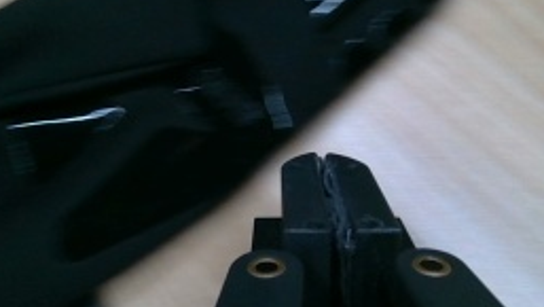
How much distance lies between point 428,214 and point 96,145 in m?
0.087

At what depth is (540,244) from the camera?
116 millimetres

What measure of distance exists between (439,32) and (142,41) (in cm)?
9.3

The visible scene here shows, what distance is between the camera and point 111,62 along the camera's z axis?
0.438 ft

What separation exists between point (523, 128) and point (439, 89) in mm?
26

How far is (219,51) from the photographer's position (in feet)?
0.450

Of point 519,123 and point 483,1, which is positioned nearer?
point 519,123

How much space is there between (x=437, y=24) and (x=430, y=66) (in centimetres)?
1.8

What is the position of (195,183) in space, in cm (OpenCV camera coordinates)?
(-2.0, 0.8, 12.5)

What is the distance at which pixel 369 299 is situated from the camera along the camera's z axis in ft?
0.236

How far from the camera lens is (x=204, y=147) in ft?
0.416

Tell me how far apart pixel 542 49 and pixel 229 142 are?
103mm

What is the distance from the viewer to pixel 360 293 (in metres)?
0.072

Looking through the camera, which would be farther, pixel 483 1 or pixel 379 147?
pixel 483 1

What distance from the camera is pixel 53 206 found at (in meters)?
0.105

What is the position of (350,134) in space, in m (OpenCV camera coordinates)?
(0.023, -0.006, 0.133)

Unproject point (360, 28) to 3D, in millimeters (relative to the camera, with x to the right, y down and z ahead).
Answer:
(27, -38, 141)

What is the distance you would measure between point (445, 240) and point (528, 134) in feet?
0.138

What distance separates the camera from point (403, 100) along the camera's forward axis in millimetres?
137

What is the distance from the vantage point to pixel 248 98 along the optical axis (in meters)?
0.132
